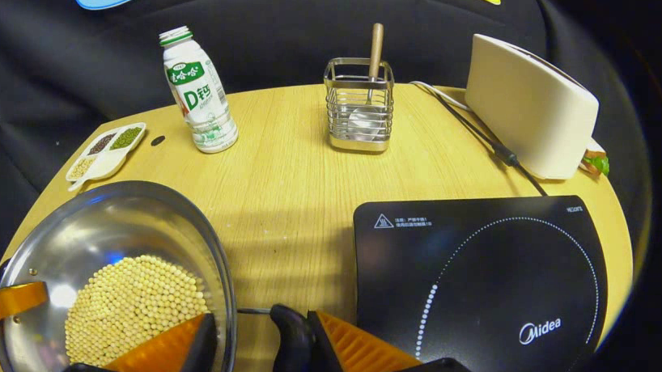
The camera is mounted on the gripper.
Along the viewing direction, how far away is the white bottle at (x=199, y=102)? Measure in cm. 28.4cm
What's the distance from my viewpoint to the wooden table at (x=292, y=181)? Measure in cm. 29.9cm
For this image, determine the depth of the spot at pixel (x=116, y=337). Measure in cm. 11.4cm
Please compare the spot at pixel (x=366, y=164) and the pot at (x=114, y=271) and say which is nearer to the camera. the pot at (x=114, y=271)
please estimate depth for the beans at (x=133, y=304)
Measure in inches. 5.5in
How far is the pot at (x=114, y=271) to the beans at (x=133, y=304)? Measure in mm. 49mm
